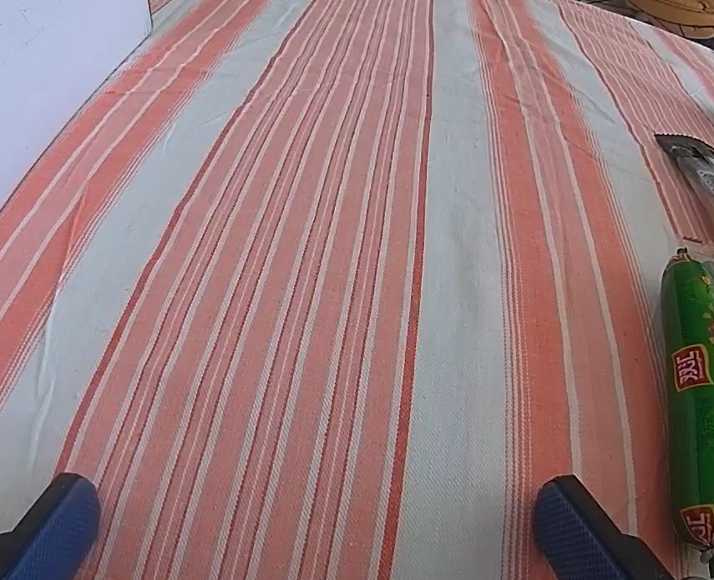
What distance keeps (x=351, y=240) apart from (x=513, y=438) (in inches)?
3.11

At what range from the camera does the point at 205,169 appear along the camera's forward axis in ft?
0.609

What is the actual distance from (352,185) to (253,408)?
0.092 metres

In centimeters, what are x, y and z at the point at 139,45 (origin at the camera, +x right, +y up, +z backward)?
(-12.8, 15.2, -26.7)

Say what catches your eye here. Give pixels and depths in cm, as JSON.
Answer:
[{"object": "worktop", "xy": [308, 176], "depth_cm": 18.5}]

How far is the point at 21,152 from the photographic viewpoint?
17.6cm

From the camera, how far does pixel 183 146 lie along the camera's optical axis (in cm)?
19.6

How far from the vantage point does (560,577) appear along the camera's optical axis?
9.1 cm

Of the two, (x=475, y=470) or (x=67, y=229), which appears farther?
(x=67, y=229)

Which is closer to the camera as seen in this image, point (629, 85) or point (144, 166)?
point (144, 166)

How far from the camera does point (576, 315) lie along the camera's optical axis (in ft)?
0.498

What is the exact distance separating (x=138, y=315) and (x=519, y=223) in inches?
5.14

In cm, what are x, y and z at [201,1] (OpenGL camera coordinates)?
(-10.8, 21.5, -32.3)

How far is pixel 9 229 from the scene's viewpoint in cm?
16.2

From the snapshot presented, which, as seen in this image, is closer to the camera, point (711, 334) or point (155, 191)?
point (711, 334)

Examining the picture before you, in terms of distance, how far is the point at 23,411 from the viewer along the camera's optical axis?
117 mm

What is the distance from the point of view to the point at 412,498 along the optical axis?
0.112 meters

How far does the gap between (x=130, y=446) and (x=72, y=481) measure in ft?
0.075
